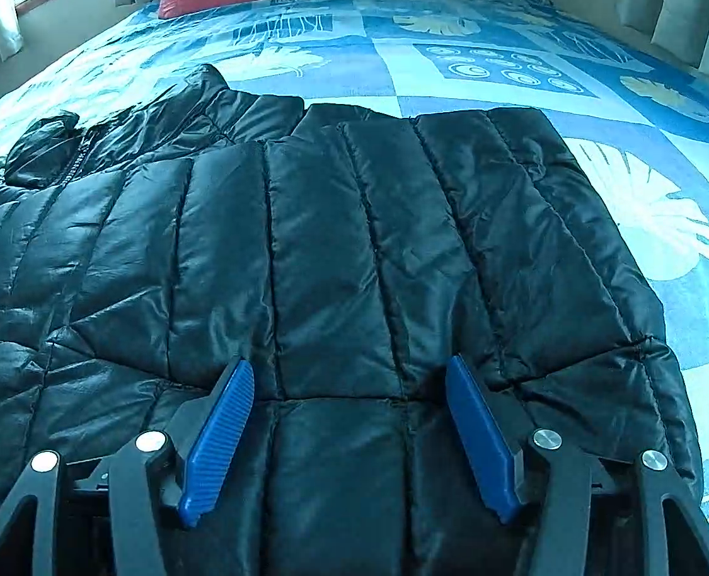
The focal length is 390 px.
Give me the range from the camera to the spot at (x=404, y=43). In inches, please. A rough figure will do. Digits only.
15
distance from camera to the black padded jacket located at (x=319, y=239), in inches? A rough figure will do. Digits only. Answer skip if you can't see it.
6
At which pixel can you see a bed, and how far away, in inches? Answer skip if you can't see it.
(x=476, y=50), 14 in
